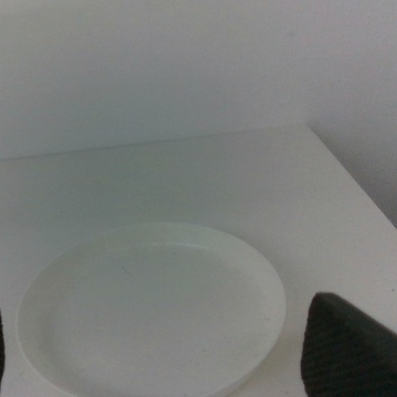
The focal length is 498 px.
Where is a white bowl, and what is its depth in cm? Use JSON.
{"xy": [151, 306], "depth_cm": 36.6}
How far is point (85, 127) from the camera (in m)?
0.637
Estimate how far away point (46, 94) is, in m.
0.613
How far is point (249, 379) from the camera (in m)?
0.299
